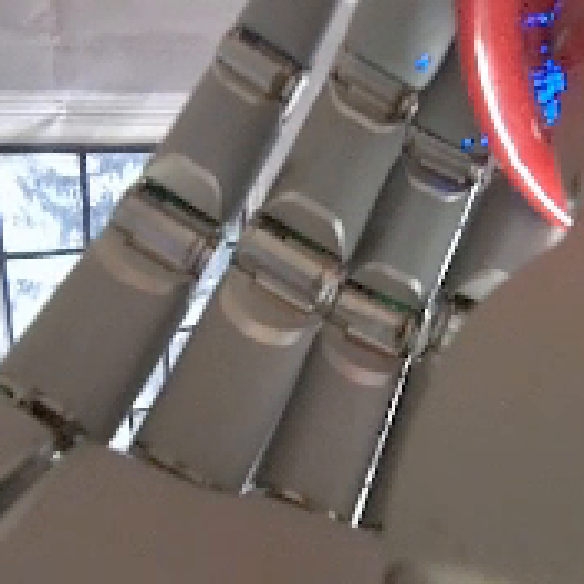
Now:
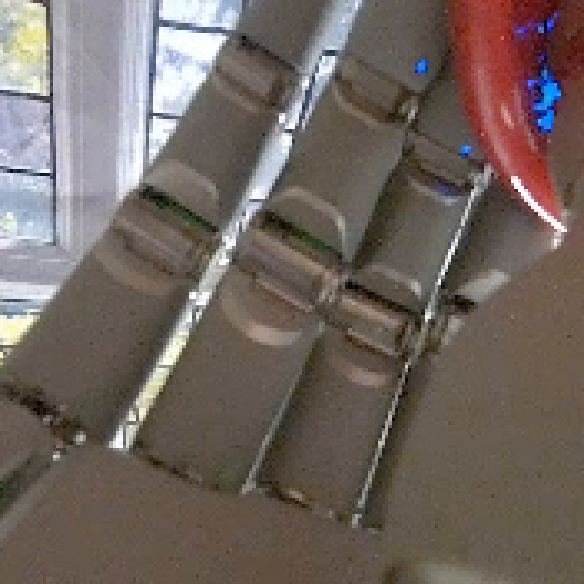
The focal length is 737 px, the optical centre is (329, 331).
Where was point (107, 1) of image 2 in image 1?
out of view
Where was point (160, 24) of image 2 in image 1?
[7, 259]
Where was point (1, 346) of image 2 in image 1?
out of view
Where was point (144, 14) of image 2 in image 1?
out of view
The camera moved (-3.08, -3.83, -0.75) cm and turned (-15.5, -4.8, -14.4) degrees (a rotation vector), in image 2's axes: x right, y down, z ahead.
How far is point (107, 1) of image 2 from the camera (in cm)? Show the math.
Same point in image 1: out of view, so can't triangulate
Depth ≈ 46.1 cm
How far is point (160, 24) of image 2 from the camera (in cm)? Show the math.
Same point in image 1: (7, 259)
Lens distortion: small, but non-square pixels can throw off triangulation
Depth ≈ 47.6 cm
